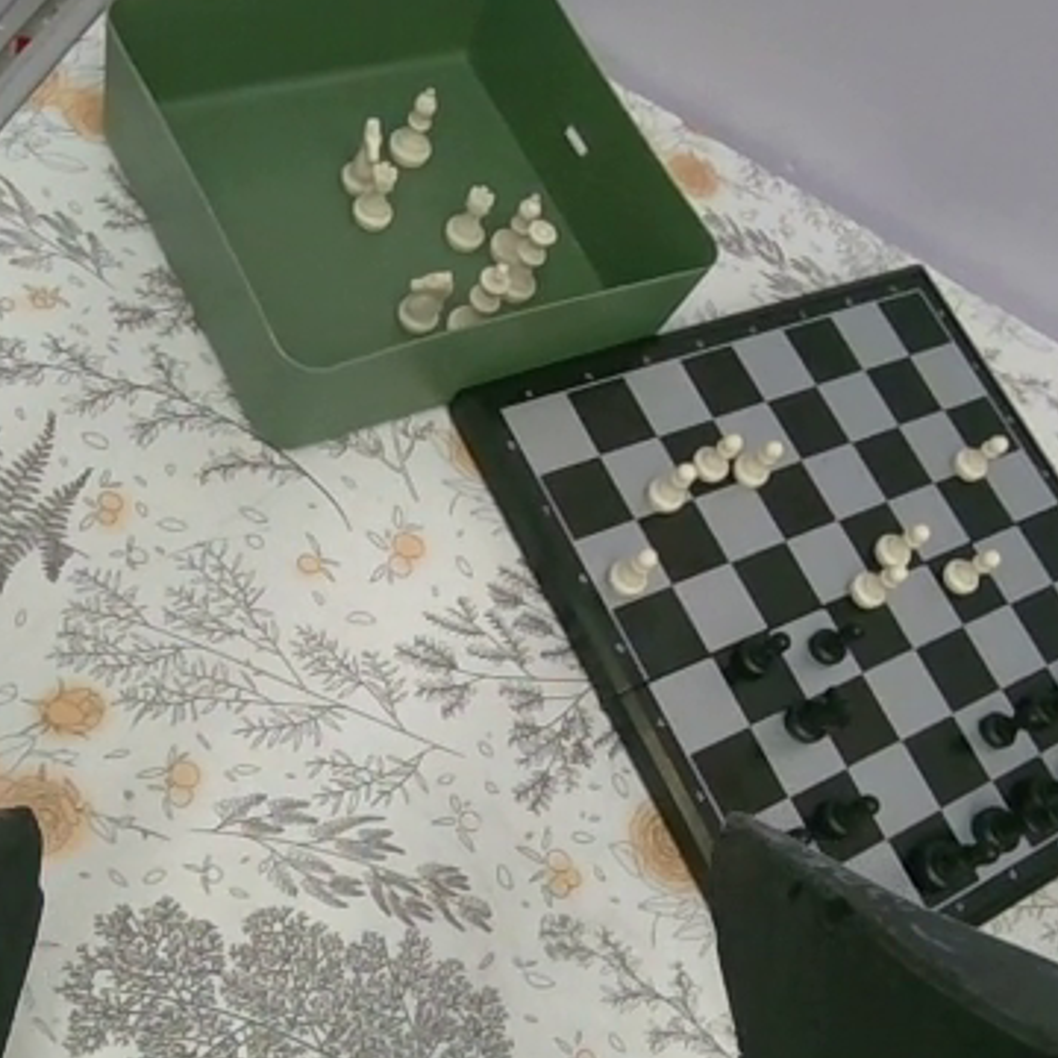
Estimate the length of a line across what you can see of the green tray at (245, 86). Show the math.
Physical size ≈ 20.8 cm
Opposite edges: (159, 240), (610, 88)
Size in pixels = √((610 − 159)² + (240 − 88)²) = 476 px
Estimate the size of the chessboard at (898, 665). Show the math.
Physical size ≈ 28.1 cm
Opposite edges: (715, 323), (1021, 896)
Size in pixels = √((1021 − 715)² + (896 − 323)²) = 650 px
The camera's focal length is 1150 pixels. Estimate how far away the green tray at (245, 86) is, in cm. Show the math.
Distance from the camera = focal length × physical size / size in pixels = 1150 × 20.8 / 476 = 50.3 cm
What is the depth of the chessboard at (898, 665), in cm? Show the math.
Distance from the camera = focal length × physical size / size in pixels = 1150 × 28.1 / 650 = 49.7 cm
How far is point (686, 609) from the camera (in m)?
0.467
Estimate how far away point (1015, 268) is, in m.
0.596
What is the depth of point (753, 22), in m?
0.544
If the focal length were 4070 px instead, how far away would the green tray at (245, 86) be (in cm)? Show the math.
Distance from the camera = focal length × physical size / size in pixels = 4070 × 20.8 / 476 = 177.8 cm
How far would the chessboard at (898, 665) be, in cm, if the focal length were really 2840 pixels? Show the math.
Distance from the camera = focal length × physical size / size in pixels = 2840 × 28.1 / 650 = 122.8 cm
